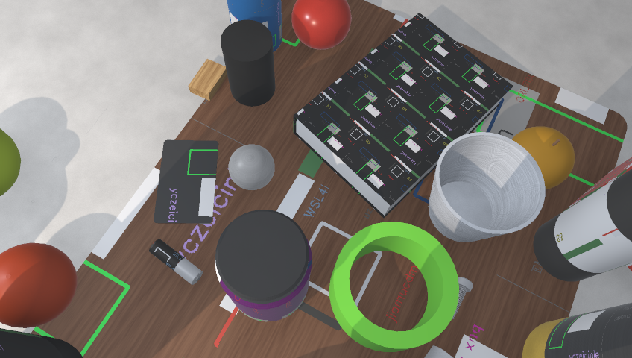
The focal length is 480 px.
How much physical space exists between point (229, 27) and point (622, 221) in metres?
0.354

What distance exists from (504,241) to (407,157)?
12.2 centimetres

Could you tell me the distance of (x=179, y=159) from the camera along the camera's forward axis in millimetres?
470

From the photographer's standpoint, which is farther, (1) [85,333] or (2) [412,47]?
(2) [412,47]

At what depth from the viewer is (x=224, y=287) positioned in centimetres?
34.0

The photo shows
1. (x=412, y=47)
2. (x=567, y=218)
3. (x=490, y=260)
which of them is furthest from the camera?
(x=412, y=47)

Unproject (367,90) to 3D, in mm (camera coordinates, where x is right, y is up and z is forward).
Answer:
(50, 86, 468)

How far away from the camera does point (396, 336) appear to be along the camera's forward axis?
14.53 inches

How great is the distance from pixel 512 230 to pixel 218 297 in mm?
252

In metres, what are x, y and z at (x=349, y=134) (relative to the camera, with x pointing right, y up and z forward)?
(0.032, 0.041, 0.449)

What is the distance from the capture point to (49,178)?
18.01 inches

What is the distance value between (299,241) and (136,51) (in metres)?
0.315

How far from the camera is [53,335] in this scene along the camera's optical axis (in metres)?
0.403

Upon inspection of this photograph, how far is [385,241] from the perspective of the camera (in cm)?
41.4

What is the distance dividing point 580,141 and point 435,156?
17.4 cm

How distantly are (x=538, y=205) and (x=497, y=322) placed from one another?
4.45 inches

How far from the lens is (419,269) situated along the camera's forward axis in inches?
17.20

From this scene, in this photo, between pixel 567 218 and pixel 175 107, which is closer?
pixel 567 218

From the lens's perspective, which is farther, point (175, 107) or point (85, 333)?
point (175, 107)

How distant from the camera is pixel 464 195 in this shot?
0.464 m

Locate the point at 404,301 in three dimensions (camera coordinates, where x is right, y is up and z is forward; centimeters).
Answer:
(7.9, -10.9, 42.7)

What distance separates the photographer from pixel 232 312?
41.7 cm

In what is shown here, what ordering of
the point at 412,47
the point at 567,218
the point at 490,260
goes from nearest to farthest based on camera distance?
the point at 567,218, the point at 490,260, the point at 412,47
